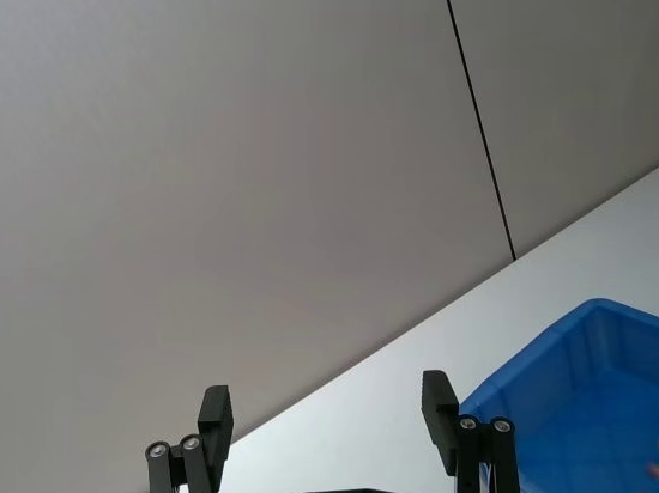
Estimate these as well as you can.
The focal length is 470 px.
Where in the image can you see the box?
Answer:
(598, 361)
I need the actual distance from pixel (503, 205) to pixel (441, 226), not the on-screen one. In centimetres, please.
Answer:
approx. 9.3 centimeters
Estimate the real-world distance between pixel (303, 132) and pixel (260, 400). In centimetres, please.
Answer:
approx. 28.3 centimeters
